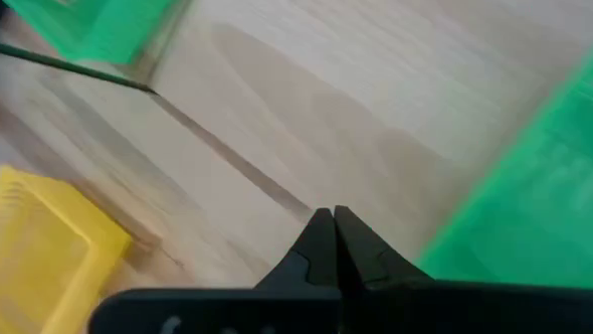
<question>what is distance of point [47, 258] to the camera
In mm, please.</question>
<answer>Point [47, 258] has a depth from the camera of 315 millimeters.</answer>
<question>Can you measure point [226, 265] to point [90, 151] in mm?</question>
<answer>Taking depth into account, point [226, 265] and point [90, 151] are 173 millimeters apart.</answer>
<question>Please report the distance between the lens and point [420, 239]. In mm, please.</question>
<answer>The range from the camera to point [420, 239] is 194 millimeters.</answer>
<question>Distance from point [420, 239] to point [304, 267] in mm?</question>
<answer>In the real scene, point [304, 267] and point [420, 239] are separated by 149 millimeters, point to point.</answer>
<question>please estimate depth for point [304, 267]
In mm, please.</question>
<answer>From the lens, point [304, 267] is about 65 millimeters away.</answer>
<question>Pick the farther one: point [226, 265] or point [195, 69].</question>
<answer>Between point [226, 265] and point [195, 69], the object deeper in the scene is point [226, 265].</answer>
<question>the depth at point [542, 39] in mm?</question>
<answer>Looking through the camera, point [542, 39] is about 169 millimeters away.</answer>
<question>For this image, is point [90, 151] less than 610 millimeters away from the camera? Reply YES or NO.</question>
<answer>YES</answer>
